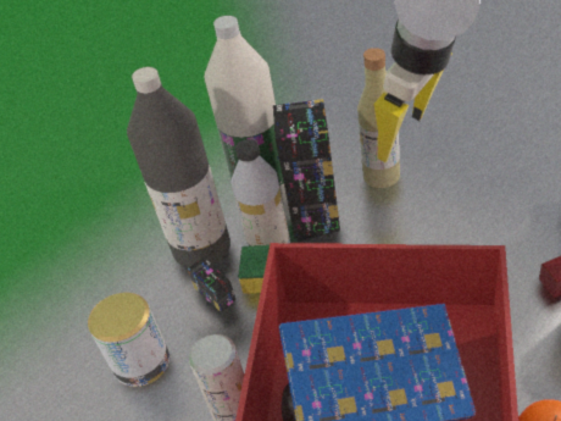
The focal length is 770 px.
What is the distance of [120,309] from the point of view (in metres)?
0.97

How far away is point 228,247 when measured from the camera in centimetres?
115.8

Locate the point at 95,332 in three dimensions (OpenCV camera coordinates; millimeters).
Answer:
(-218, 146, 948)

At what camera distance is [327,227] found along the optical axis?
1.15 metres

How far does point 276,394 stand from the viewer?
97.2 centimetres

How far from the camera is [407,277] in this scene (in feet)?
3.27

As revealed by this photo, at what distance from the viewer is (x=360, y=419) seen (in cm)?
81.2

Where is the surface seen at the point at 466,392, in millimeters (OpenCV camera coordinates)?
(210, 207, 845)

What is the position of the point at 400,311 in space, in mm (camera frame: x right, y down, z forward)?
(140, 119, 884)

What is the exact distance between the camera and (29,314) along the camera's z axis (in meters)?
1.13

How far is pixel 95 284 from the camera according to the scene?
114.9 cm

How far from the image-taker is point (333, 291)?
3.410 feet
